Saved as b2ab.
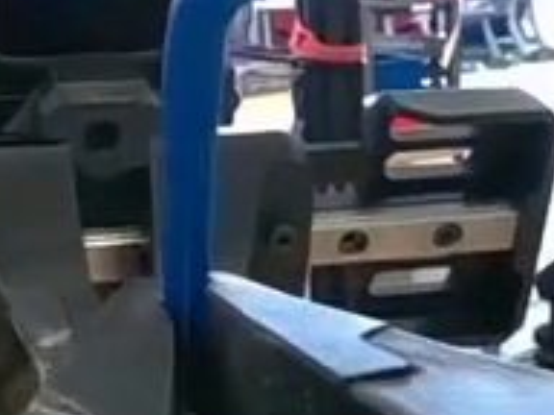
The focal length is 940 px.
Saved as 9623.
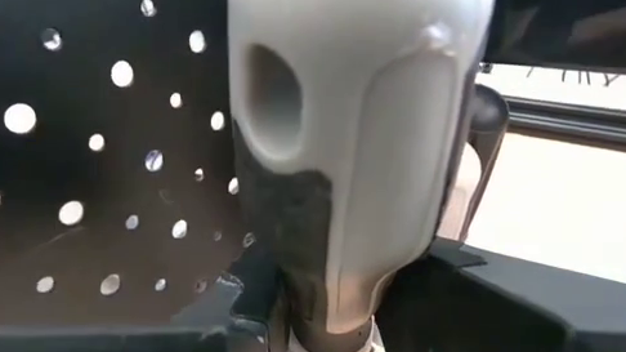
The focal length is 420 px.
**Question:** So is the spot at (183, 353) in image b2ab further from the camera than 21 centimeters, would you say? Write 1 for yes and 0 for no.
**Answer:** 0

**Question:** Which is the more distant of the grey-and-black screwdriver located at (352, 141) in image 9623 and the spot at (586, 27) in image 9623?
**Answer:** spot at (586, 27) in image 9623

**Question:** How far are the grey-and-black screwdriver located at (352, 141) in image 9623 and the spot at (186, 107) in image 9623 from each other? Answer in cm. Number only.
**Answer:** 7.2

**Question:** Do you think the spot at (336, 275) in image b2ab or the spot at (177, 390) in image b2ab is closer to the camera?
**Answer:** spot at (177, 390) in image b2ab

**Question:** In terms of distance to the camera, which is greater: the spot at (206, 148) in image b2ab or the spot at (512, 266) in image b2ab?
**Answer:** spot at (512, 266) in image b2ab

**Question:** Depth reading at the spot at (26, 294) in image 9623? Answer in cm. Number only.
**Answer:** 8.7

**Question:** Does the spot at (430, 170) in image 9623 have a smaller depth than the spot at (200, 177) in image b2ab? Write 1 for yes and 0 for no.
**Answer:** 1

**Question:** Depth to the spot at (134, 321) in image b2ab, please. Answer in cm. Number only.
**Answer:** 8.9

